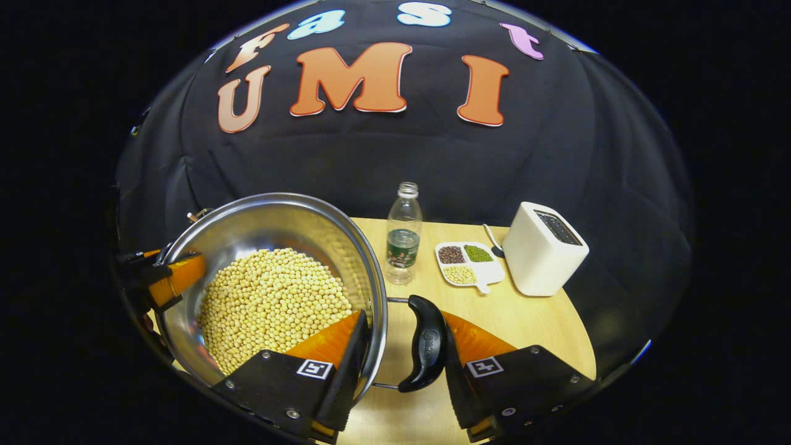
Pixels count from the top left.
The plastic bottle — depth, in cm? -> 33.7 cm
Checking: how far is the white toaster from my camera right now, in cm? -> 31.8 cm
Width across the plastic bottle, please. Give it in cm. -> 5.8 cm
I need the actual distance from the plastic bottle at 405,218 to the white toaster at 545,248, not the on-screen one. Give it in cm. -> 29.6 cm
